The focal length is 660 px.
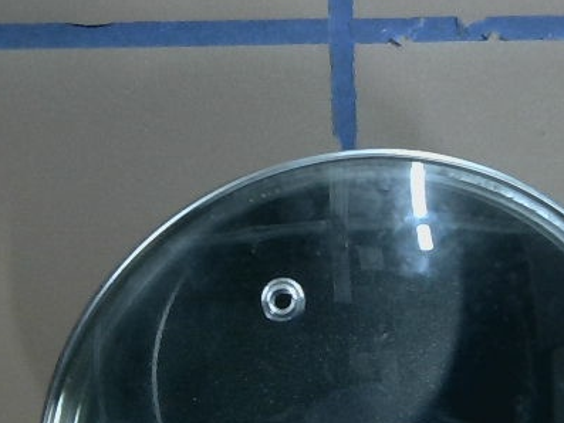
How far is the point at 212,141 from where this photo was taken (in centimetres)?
26.2

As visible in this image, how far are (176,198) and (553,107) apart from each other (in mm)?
155

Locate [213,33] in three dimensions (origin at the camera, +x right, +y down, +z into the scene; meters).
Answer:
(-0.026, -0.070, 0.259)

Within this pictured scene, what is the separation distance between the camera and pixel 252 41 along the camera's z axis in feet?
0.849

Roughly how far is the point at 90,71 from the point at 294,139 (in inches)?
3.25

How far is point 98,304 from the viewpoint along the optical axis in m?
0.228

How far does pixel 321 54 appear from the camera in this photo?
25.8 centimetres

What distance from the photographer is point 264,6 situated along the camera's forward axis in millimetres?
258

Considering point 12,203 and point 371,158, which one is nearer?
point 371,158

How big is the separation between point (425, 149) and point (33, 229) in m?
0.156

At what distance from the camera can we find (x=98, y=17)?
26.0 centimetres

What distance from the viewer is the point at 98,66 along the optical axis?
26.1 centimetres

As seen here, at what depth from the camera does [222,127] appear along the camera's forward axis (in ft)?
0.858

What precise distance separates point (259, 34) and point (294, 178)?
0.226 ft

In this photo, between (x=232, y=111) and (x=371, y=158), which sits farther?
(x=232, y=111)

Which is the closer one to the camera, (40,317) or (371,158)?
(371,158)

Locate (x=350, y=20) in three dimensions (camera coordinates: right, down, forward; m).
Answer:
(0.027, -0.076, 0.257)

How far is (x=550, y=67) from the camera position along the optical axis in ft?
0.840

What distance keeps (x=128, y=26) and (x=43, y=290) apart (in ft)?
0.352

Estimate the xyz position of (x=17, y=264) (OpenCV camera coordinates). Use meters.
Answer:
(-0.101, 0.020, 0.267)

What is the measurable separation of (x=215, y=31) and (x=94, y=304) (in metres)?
0.111
